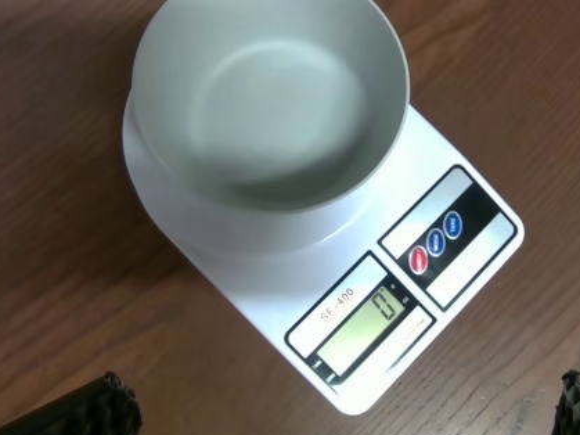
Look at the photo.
Sliding the display straight sideways out of the frame, which way is the longer trip, right or left? Answer: left
Should a rope on the display be pulled rightwards to centre it in the frame? Answer: no
